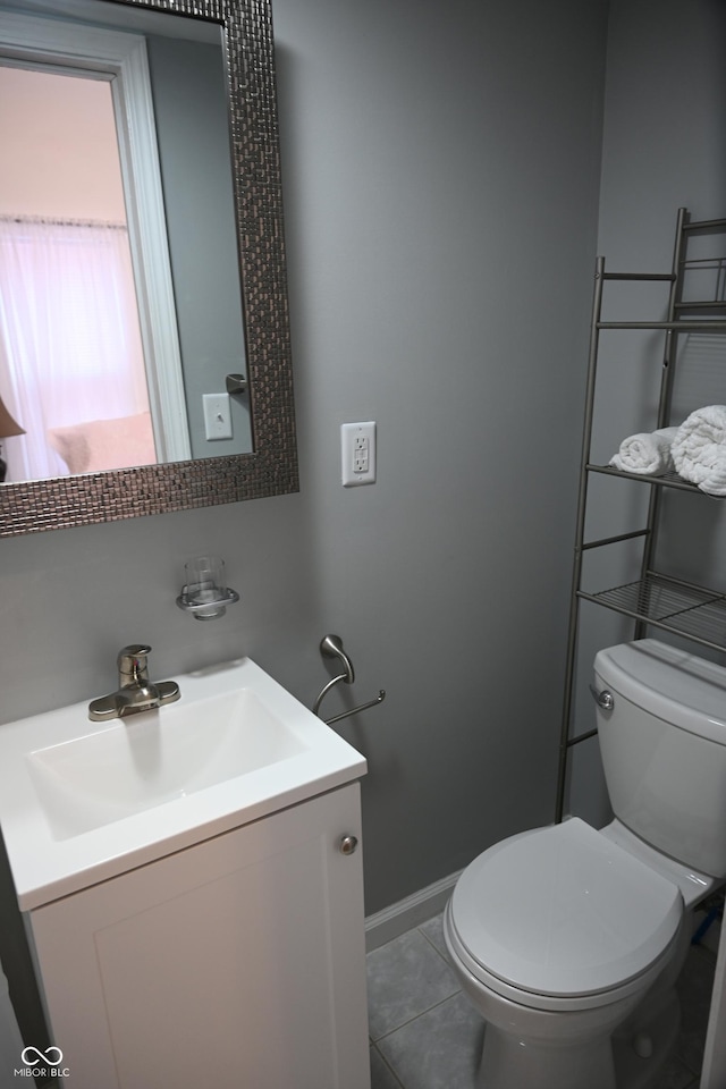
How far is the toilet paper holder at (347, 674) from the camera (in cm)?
150.0
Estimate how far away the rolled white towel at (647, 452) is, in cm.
147.7
